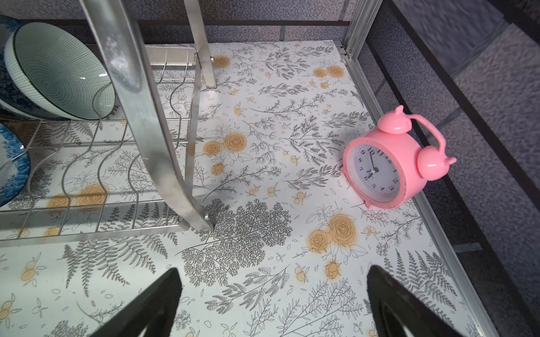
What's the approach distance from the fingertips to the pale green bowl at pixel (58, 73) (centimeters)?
23.2 cm in the pointing direction.

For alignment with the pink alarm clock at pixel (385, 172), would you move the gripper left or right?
For the pink alarm clock at pixel (385, 172), it's right.

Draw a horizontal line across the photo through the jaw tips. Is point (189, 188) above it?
Yes.

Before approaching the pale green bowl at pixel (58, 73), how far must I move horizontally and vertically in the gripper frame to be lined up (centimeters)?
The sideways and vertical offset from the gripper's axis to the pale green bowl at pixel (58, 73) is 30.7 cm left and 8.3 cm up.

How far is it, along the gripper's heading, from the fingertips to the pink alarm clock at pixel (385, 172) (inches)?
Approx. 6.7 in.

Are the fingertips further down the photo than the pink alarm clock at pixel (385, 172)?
Yes.

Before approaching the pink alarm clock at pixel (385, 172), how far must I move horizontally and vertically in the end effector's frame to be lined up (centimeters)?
In the gripper's frame, pointing the fingers straight at the pink alarm clock at pixel (385, 172) calls for a shift of 15.4 cm right and 3.1 cm down.

